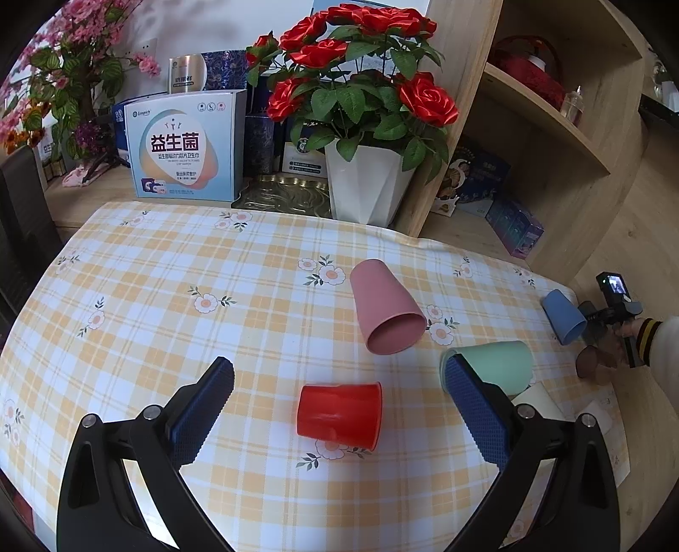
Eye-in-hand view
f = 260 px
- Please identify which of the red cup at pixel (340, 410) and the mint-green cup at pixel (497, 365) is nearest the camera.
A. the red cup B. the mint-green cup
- A.
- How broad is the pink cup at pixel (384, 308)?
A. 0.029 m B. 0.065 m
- B.
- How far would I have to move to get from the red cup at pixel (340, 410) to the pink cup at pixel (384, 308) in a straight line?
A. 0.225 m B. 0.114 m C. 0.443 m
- B.
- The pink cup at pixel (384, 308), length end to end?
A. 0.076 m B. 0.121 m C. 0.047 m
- B.
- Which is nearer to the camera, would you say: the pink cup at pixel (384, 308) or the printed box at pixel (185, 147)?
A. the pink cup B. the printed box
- A.
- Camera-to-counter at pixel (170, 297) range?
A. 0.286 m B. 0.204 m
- A.
